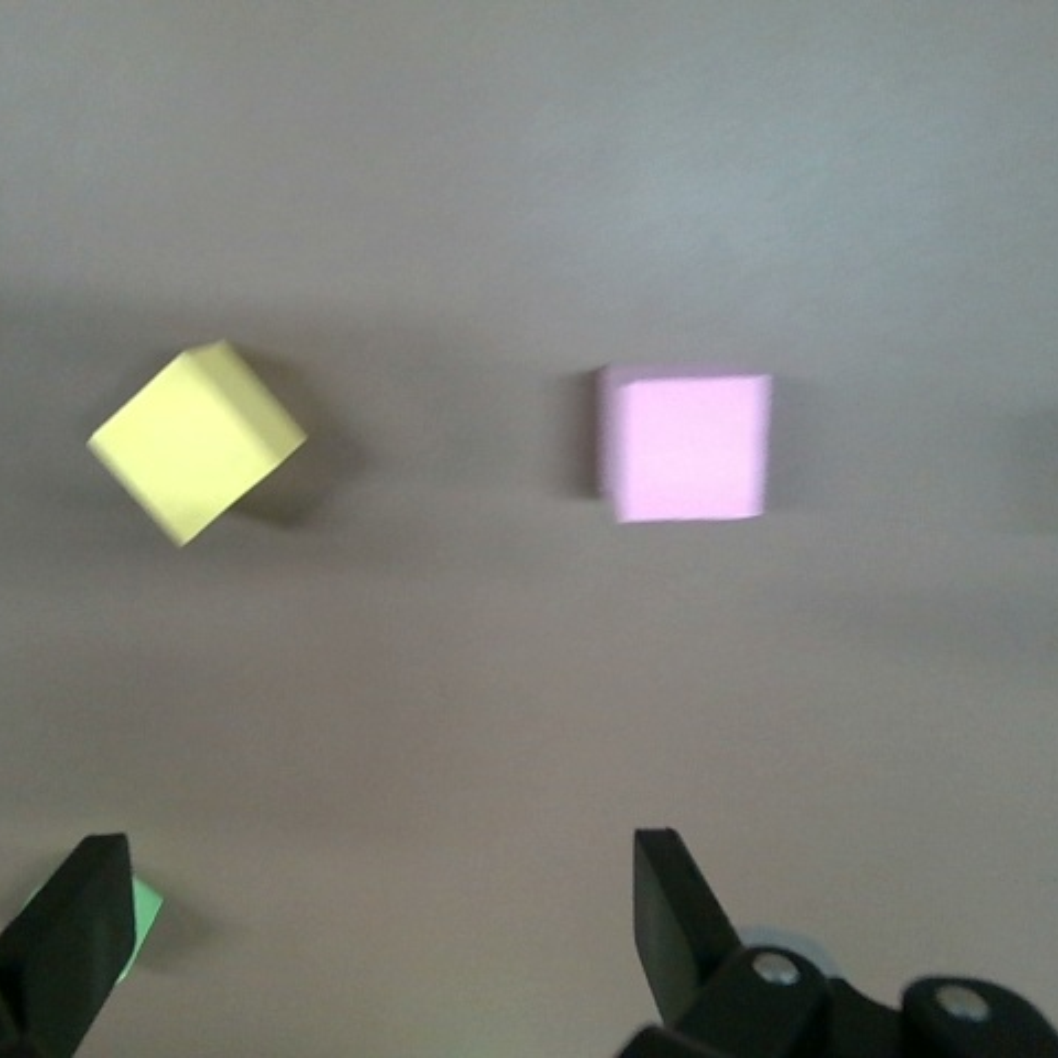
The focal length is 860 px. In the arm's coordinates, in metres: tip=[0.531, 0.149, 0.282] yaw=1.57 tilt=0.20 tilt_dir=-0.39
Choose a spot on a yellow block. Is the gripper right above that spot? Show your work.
Yellow block: pixel (195, 437)
Where the gripper would land: (457, 484)
Gap right in the picture ≈ -0.109 m
Gap up in the picture ≈ 0.038 m
Picture right, in the arm's axes = (cos(yaw), sin(yaw)) = (cos(1.57), sin(1.57)) = (0.001, 1.000)
Picture up, in the arm's axes = (-sin(yaw), cos(yaw)) = (-1.000, 0.001)
Move = gap right × picture right + gap up × picture up = -0.109 × (0.001, 1.000) + 0.038 × (-1.000, 0.001) = (-0.038, -0.109) m
New position = tip + move = (0.531, 0.149) + (-0.038, -0.109) = (0.493, 0.040) m
Length of the move = √((-0.038)² + (-0.109)²) = 0.115 m
Lined up (within 0.02 m)? 0.115 ≥ 0.02, so no
